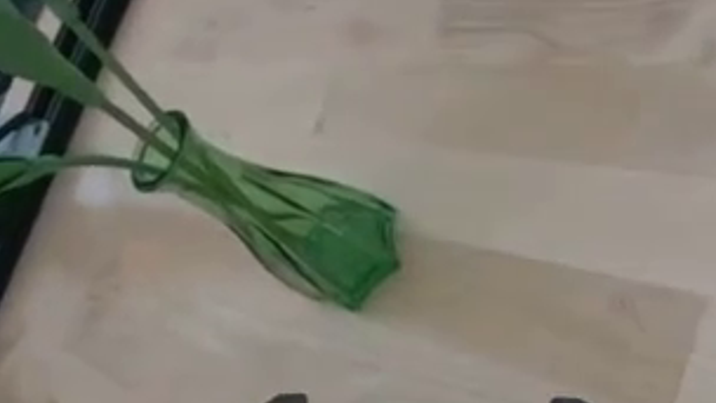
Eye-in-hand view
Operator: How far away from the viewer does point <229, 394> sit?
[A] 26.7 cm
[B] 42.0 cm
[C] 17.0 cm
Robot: B
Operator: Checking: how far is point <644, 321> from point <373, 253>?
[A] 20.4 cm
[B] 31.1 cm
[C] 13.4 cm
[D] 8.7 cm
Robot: C
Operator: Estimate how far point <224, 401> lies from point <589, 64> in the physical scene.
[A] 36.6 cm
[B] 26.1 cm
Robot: B
